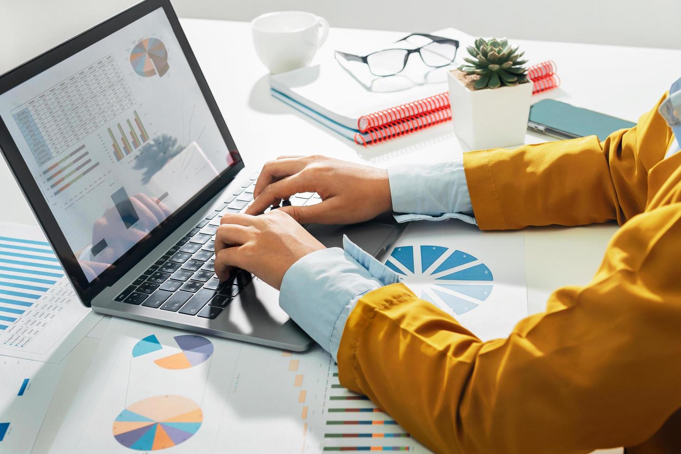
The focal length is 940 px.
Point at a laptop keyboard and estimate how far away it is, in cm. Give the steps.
Pixel: (196, 265)
Endpoints: (145, 306), (314, 194)
Span in the image = √((314 − 145)² + (306 − 194)²) = 203 px
Real span ≈ 17.5 cm
Distance = focal length × real span ÷ span in the image = 940 × 17.5 ÷ 203 = 81.0 cm
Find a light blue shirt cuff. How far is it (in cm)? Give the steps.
Pixel: (331, 289)
Endpoints: (294, 320), (370, 255)
Span in the image = √((370 − 294)² + (320 − 255)²) = 100 px
Real span ≈ 7.9 cm
Distance = focal length × real span ÷ span in the image = 940 × 7.9 ÷ 100 = 74.3 cm
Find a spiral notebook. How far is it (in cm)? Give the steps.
Pixel: (378, 96)
Endpoints: (274, 96), (558, 84)
Span in the image = √((558 − 274)² + (96 − 84)²) = 284 px
Real span ≈ 33.5 cm
Distance = focal length × real span ÷ span in the image = 940 × 33.5 ÷ 284 = 110.9 cm
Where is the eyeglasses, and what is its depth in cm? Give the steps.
Pixel: (400, 56)
Endpoints: (337, 53), (458, 47)
Span in the image = √((458 − 337)² + (53 − 47)²) = 121 px
Real span ≈ 15.3 cm
Distance = focal length × real span ÷ span in the image = 940 × 15.3 ÷ 121 = 118.9 cm
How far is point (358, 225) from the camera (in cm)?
87.3
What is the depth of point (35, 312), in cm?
80.7
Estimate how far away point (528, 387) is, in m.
0.630
